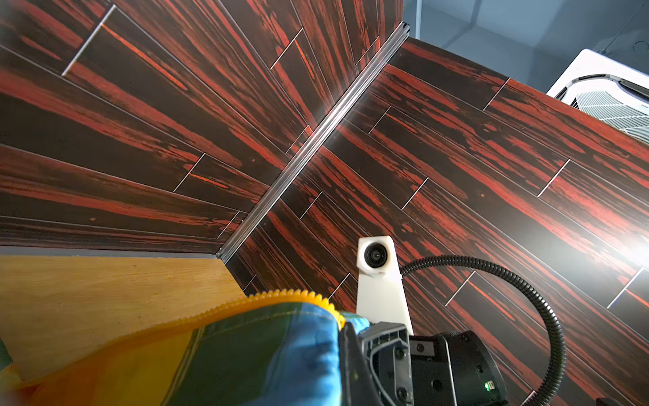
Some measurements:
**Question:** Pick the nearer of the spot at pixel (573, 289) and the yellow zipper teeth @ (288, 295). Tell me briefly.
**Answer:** The yellow zipper teeth @ (288, 295) is closest.

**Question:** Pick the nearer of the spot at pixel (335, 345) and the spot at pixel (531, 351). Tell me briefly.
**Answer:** The spot at pixel (335, 345) is closest.

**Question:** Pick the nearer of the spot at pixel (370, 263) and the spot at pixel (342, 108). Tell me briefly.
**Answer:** The spot at pixel (370, 263) is closest.

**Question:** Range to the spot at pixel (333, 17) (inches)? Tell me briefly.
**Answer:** Estimated at 21.4 inches.

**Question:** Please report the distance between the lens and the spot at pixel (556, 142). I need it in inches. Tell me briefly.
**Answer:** 22.6 inches or so.

